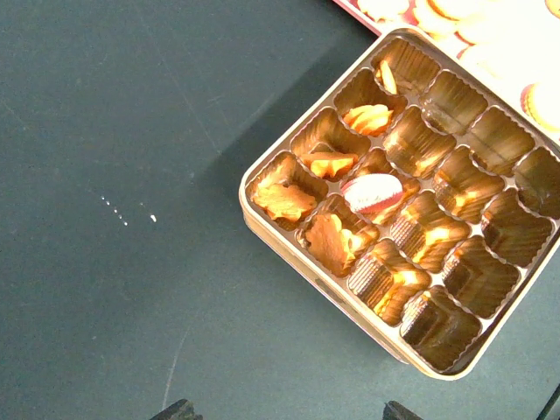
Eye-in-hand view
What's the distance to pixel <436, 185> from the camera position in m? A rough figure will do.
0.29 m
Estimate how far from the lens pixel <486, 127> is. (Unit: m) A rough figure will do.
0.28 m
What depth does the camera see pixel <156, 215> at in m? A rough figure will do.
0.29 m
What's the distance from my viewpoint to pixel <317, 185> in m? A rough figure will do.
0.26 m
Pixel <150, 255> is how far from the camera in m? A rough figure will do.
0.28 m
